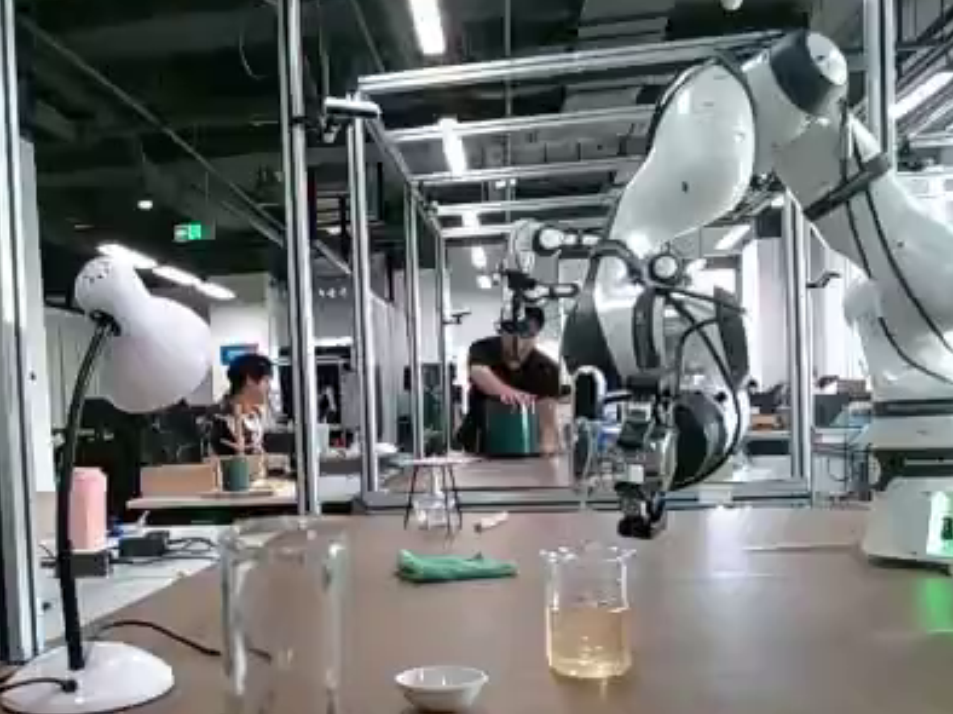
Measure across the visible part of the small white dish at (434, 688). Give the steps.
Real size ≈ 5.5 cm
Edge pixels: (402, 689), (480, 689)
Apparent size = 480 − 402 = 78 px
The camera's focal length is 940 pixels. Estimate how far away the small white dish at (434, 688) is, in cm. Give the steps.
Distance = focal length × real size / apparent size = 940 × 5.5 / 78 = 66.3 cm
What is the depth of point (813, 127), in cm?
110.4
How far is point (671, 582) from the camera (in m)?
1.149
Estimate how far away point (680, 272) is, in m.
1.016
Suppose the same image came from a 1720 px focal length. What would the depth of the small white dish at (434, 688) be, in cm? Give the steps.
Distance = focal length × real size / apparent size = 1720 × 5.5 / 78 = 121.3 cm
